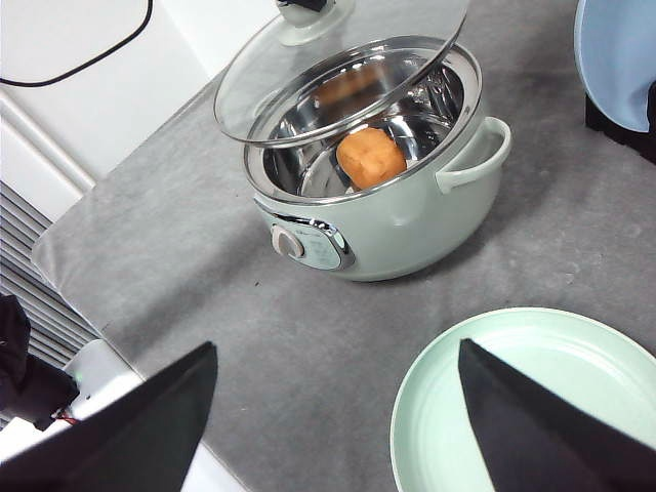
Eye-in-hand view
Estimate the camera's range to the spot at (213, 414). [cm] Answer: 45 cm
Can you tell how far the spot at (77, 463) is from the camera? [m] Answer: 0.07 m
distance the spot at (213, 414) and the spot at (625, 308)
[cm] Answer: 38 cm
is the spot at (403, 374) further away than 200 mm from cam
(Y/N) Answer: Y
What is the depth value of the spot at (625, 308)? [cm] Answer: 37 cm
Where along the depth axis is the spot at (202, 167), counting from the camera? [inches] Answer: 30 in
